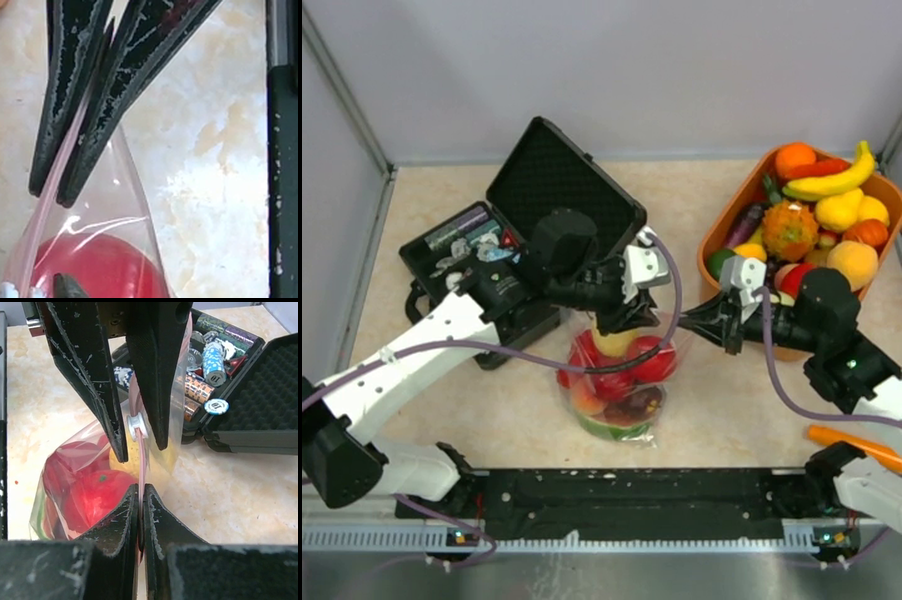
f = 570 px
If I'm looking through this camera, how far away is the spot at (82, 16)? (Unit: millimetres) 126
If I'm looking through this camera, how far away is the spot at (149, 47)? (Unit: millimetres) 131
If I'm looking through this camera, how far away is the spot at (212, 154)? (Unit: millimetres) 435
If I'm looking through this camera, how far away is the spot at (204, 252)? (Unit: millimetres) 410
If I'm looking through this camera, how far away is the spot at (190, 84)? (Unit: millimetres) 449
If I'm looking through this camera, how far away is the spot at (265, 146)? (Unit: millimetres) 444
